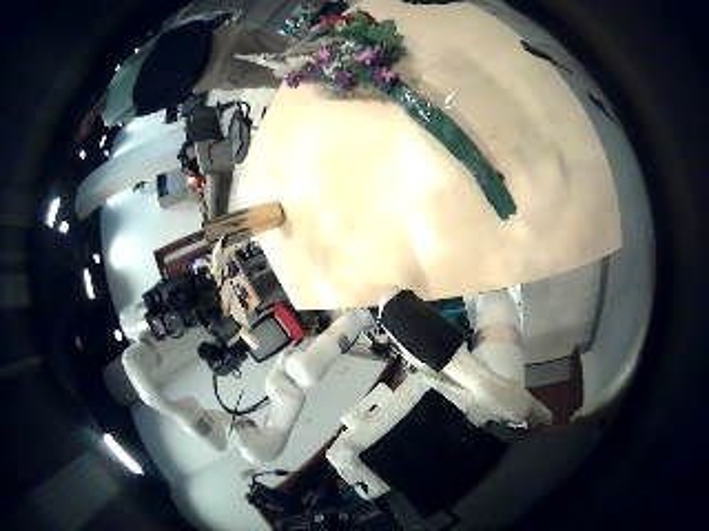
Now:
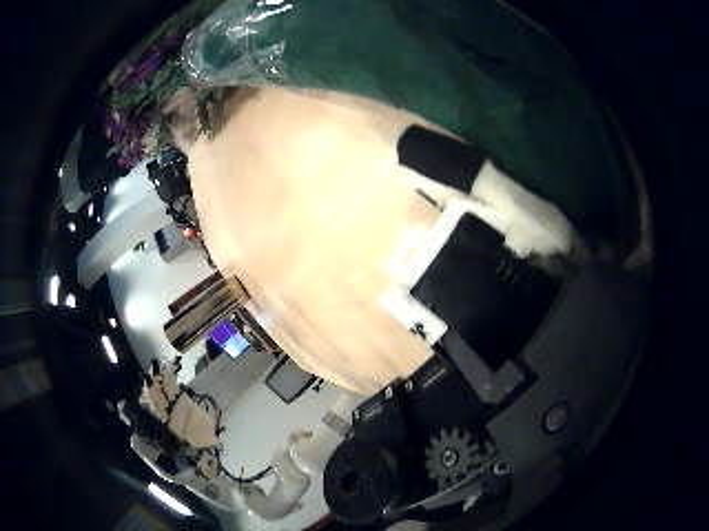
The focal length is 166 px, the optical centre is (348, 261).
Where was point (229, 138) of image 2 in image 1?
[353, 107]
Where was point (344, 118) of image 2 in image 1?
[421, 127]
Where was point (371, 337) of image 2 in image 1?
[402, 217]
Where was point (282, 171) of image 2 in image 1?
[388, 134]
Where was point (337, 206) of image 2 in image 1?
[409, 151]
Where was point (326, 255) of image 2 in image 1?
[396, 170]
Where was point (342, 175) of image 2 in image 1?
[414, 142]
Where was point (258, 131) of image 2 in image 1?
[380, 114]
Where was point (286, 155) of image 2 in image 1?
[393, 129]
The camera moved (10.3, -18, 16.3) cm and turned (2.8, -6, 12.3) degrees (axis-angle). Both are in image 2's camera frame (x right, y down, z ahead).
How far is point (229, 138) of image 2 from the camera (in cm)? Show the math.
Match in image 1: (353, 107)
Lens distortion: too large to triangulate
Depth by eye ≈ 13.1 cm
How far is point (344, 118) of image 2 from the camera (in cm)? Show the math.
Match in image 1: (421, 127)
Lens distortion: too large to triangulate
Depth by eye ≈ 6.8 cm
